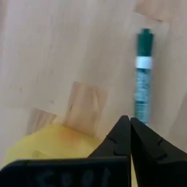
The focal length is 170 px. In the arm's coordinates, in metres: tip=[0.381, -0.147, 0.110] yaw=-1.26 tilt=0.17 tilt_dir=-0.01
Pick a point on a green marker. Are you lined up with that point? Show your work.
Green marker: pixel (143, 78)
Spot straight below the gripper: (120, 95)
Gap right in the image ≈ 0.024 m
Gap up in the image ≈ 0.023 m
Image right, in the arm's axes = (cos(yaw), sin(yaw)) = (cos(-1.26), sin(-1.26)) = (0.306, -0.952)
Image up, in the arm's axes = (-sin(yaw), cos(yaw)) = (0.952, 0.306)
Move = gap right · image right + gap up · image up = 0.024 · (0.306, -0.952) + 0.023 · (0.952, 0.306) = (0.029, -0.016) m
Target = tip + move = (0.381, -0.147) + (0.029, -0.016) = (0.410, -0.163) m
Distance to move = √(0.029² + (-0.016)²) = 0.033 m
Lined up (within 0.02 m)? 0.033 ≥ 0.02, so no
